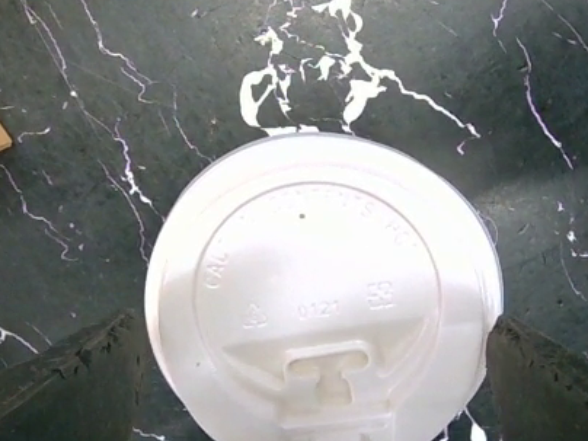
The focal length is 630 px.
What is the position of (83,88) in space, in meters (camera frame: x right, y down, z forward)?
(-0.078, -0.049, 0.240)

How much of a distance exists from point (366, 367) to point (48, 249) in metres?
0.16

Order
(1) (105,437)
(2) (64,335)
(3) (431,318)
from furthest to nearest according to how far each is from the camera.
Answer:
(2) (64,335)
(3) (431,318)
(1) (105,437)

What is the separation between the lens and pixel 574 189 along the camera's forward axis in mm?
242

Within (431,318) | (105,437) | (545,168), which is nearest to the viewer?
(105,437)

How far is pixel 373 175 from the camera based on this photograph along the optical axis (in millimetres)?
147

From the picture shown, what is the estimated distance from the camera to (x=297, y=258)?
0.488 feet

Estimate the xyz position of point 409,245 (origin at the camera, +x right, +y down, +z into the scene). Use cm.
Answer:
(2.8, 0.6, 14.8)

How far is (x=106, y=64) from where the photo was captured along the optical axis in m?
0.24

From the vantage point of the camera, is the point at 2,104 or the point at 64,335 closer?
the point at 2,104

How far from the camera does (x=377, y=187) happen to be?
0.15 m

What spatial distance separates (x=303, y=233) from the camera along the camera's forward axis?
14.8 centimetres

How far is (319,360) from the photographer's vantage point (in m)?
0.15

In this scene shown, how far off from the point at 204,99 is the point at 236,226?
0.339 feet

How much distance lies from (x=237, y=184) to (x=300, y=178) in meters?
0.01

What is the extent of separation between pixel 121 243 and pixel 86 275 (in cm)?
2.0

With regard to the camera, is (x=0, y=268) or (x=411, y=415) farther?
(x=0, y=268)

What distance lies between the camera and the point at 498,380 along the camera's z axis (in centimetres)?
13.9

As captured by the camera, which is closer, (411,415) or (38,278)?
(411,415)

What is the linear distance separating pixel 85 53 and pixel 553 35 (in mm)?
172

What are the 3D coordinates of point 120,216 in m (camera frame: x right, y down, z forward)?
(-0.068, -0.001, 0.251)

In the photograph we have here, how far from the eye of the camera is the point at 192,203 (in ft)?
0.49

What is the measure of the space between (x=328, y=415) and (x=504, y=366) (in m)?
0.04
